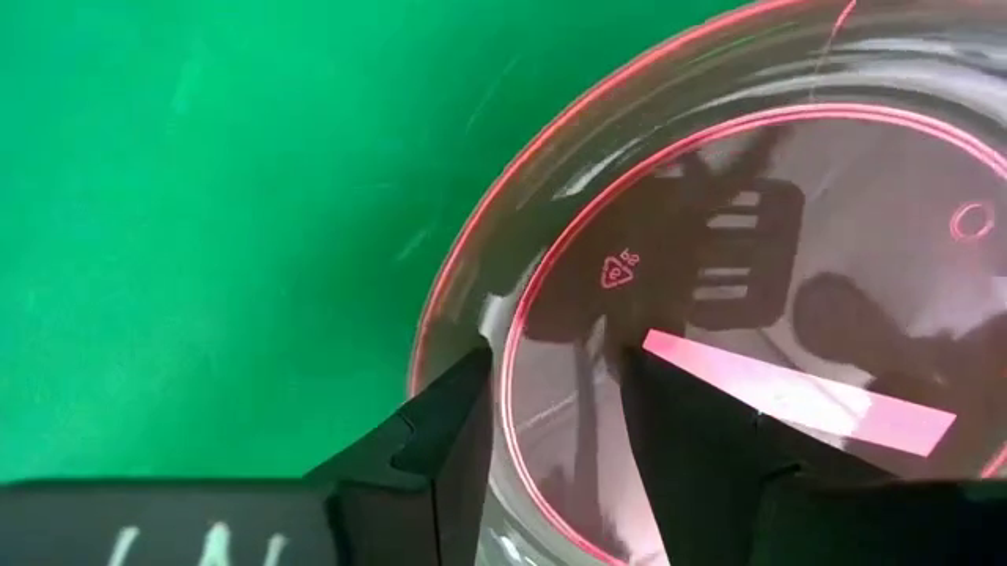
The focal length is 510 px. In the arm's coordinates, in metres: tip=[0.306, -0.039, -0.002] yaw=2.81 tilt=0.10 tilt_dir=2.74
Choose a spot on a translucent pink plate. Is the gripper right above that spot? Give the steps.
Translucent pink plate: at (787, 236)
Where the gripper would land: (554, 375)
Offset right in the picture ≈ 0.047 m
Offset up in the picture ≈ 0.031 m
Picture right, in the arm's axes = (cos(yaw), sin(yaw)) = (cos(2.81), sin(2.81)) = (-0.946, 0.326)
Picture up, in the arm's axes = (-sin(yaw), cos(yaw)) = (-0.326, -0.946)
Move = offset right × picture right + offset up × picture up = 0.047 × (-0.946, 0.326) + 0.031 × (-0.326, -0.946) = (-0.055, -0.014) m
New position = tip + move = (0.306, -0.039) + (-0.055, -0.014) = (0.251, -0.053) m
Length of the move = √((-0.055)² + (-0.014)²) = 0.057 m
Lined up (within 0.02 m)? 0.057 ≥ 0.02, so no
